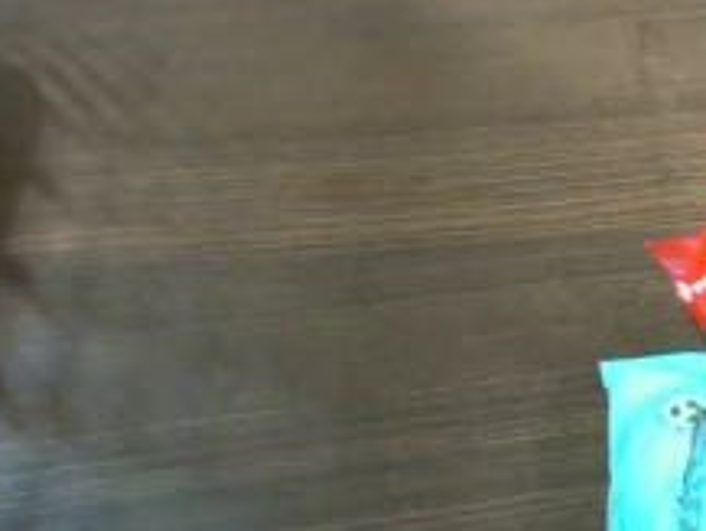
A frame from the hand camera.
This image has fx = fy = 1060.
Roughly how far is the point at (323, 464) from the point at (229, 66) in the actual scene (cm)? A rough figure will do. Leave out the unit. Answer: 16
Measure the straight-line distance from the point at (590, 500) to the point at (590, 47). (Unit: cm) A rough figure will do. Leave out the unit. Answer: 18
Is distance camera to the point at (450, 493) smaller than 20 centimeters? (yes/no) Answer: no
